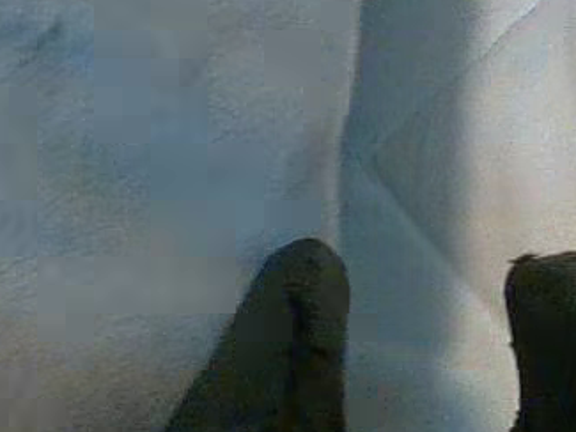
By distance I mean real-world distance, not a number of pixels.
distance from pixel (210, 92) to pixel (440, 84) is roughly 0.12 meters
The image puts pixel (440, 84) at a depth of 0.21 meters.
Measured from the camera, pixel (250, 218) is 0.10 meters away.
